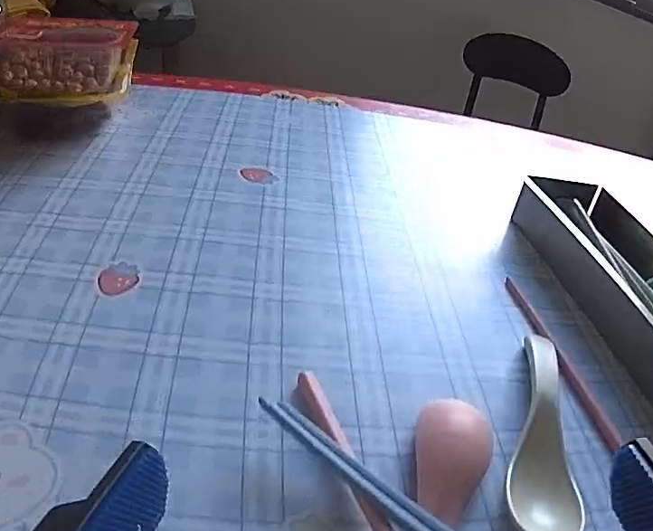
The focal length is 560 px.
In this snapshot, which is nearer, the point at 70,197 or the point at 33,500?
the point at 33,500

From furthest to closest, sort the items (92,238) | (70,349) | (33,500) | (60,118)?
1. (60,118)
2. (92,238)
3. (70,349)
4. (33,500)

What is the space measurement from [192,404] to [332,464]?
0.232ft

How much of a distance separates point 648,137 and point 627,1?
43.3 cm

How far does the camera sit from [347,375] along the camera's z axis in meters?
0.269

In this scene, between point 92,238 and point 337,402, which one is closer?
point 337,402

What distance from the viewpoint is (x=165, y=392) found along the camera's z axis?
24.1 cm

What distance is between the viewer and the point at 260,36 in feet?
3.998

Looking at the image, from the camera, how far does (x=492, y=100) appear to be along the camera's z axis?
1.302 m

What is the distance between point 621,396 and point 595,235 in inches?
5.40

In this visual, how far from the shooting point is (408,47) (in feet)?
4.127

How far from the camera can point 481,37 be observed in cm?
111.7

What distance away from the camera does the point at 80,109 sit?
0.439 m

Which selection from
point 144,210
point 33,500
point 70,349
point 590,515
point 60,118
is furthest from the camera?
point 60,118

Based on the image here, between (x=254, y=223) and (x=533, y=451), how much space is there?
0.227m

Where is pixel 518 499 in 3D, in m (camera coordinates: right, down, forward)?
(0.077, 0.095, 0.202)

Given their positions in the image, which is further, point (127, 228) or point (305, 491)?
point (127, 228)

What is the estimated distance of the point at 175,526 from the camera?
0.188m

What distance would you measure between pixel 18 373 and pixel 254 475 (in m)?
0.123

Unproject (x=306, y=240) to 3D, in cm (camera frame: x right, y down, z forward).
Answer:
(-1.3, -1.6, 36.0)

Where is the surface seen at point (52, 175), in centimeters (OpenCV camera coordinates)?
(-20.7, -6.9, 38.0)

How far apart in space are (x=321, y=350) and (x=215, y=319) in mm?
57

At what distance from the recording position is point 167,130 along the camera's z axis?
0.470 metres
